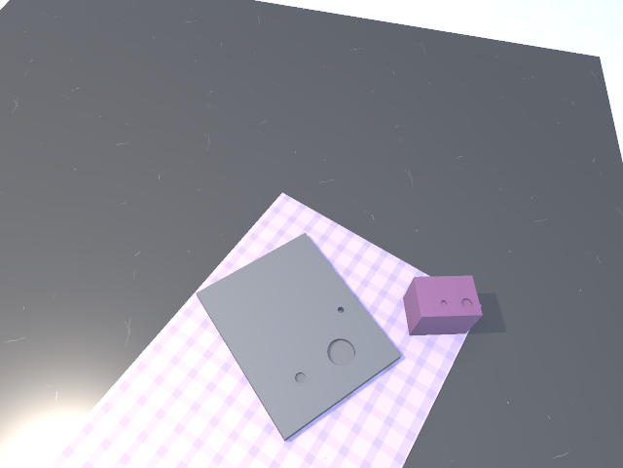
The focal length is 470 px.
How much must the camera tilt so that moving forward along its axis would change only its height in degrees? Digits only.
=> 32
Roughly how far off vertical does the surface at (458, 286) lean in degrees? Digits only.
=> 90
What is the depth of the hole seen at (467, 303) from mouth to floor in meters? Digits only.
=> 0.003
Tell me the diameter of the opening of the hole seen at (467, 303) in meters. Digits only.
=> 0.012
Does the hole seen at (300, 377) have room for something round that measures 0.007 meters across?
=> yes
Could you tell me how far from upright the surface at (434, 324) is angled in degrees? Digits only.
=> 0
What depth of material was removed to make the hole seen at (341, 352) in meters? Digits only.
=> 0.006
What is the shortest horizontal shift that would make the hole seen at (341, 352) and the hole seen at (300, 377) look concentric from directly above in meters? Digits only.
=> 0.054
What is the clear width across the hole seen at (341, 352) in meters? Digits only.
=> 0.031
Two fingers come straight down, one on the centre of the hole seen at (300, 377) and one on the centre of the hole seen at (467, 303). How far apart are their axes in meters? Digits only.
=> 0.193
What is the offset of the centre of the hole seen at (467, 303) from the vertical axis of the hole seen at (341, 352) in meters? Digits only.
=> 0.140
